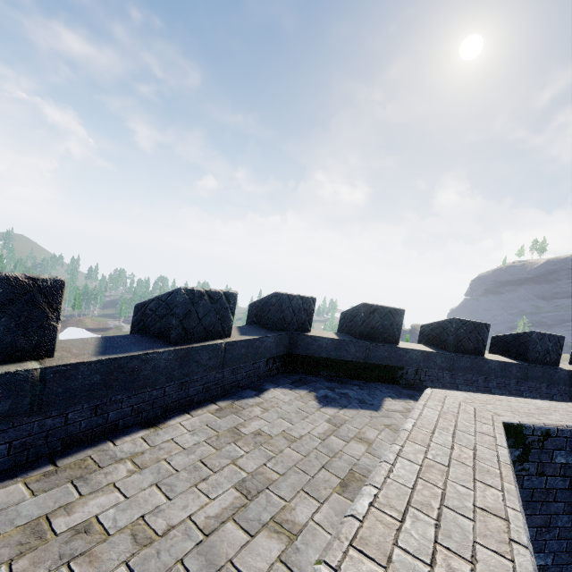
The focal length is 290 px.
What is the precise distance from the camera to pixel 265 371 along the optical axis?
21.6 feet

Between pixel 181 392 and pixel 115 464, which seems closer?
pixel 115 464

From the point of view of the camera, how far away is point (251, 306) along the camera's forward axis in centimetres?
784

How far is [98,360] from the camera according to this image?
3436 millimetres

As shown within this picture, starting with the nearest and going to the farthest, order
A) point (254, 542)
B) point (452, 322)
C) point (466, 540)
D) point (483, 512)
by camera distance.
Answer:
1. point (466, 540)
2. point (483, 512)
3. point (254, 542)
4. point (452, 322)

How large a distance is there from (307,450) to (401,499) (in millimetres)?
2363

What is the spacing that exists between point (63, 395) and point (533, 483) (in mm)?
6130

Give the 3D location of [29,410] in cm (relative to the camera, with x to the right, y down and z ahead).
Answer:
(-264, 128, 294)

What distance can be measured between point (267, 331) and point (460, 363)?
5827 millimetres

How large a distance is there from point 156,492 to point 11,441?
154 centimetres

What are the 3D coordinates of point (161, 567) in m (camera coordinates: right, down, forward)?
(-0.97, 2.19, 2.22)

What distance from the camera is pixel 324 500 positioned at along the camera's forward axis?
3246mm

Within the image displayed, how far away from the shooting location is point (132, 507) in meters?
2.72

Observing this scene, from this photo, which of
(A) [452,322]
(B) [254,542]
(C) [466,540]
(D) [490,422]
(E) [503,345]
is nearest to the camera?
(C) [466,540]

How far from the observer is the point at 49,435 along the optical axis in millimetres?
3145

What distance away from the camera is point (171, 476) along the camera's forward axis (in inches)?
125

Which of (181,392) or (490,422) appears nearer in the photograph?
(490,422)

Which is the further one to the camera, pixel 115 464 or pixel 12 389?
pixel 115 464

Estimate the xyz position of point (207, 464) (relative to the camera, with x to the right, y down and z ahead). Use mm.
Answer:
(-954, 2175, 3488)

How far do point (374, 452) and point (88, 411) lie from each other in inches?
157

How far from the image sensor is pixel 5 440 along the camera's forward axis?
2.83 meters

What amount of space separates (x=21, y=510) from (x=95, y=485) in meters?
0.55

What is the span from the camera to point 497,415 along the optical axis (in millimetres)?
3959
